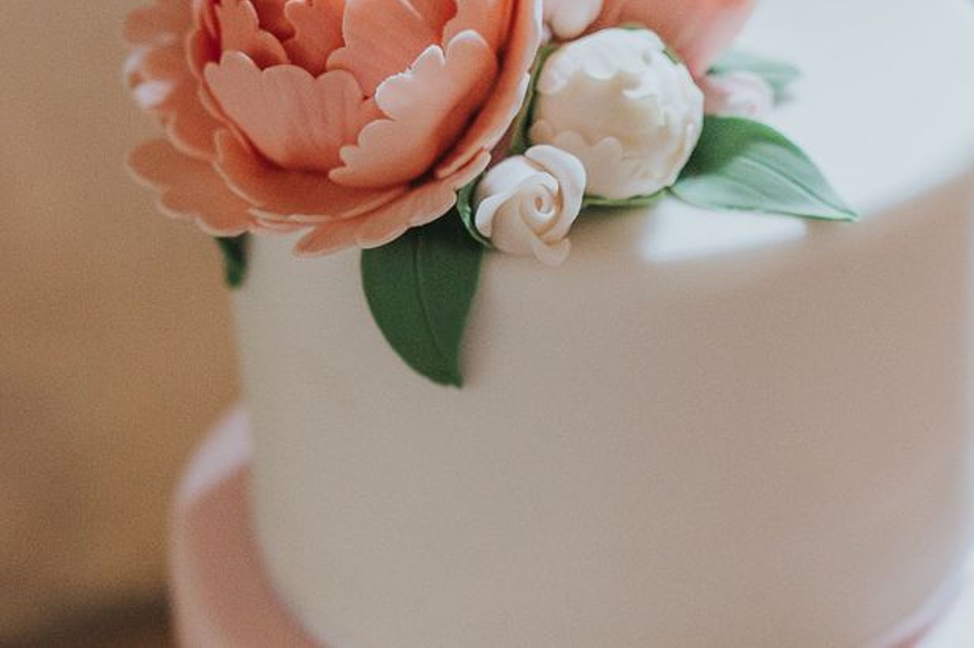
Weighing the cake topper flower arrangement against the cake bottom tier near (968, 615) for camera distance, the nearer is the cake topper flower arrangement.
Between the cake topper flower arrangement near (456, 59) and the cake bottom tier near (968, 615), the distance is 17.5 centimeters.
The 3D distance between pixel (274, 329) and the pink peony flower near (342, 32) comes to 8.5 centimeters.
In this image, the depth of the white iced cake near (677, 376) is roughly 47.6 centimeters.
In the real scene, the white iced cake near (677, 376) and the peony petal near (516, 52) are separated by 7.0 centimeters, point to point.
